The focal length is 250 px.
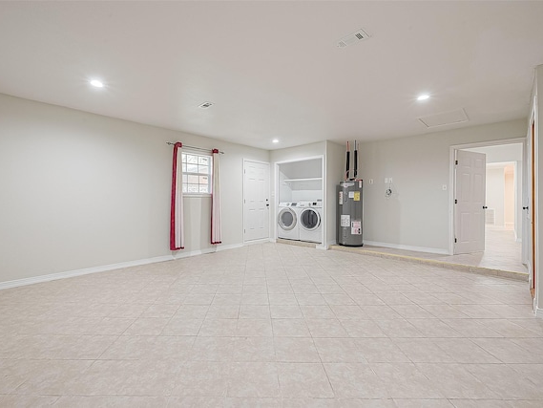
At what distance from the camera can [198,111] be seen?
372 cm

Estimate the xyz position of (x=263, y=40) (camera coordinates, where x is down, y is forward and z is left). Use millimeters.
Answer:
(-1343, 2091, 69)

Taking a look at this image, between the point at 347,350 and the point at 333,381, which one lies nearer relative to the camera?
the point at 333,381

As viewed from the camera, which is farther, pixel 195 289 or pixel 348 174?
pixel 348 174

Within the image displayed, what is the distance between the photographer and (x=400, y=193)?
552cm

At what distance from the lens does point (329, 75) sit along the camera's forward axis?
2.71m

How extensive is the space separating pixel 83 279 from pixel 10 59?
2.67m

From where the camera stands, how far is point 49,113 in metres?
3.36

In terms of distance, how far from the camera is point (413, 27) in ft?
6.47

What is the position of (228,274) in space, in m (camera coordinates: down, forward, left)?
(1.05, 3.76, 0.65)

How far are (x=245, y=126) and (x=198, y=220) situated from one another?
6.88ft

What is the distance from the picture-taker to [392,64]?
2506mm

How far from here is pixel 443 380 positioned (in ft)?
5.23

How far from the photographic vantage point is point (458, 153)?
4.94 meters

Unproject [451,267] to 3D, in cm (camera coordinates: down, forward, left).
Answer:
(101, 417, -287)

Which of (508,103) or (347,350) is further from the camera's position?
(508,103)

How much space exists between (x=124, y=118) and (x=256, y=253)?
340 centimetres

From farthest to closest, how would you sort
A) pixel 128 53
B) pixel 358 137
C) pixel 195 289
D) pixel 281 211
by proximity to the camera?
pixel 281 211
pixel 358 137
pixel 195 289
pixel 128 53

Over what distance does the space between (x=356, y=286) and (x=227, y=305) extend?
1.70 metres

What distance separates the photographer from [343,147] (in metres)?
6.14

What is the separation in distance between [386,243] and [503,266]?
6.37 ft

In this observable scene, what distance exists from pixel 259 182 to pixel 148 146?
2.77 meters

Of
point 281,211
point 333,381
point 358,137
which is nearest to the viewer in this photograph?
point 333,381
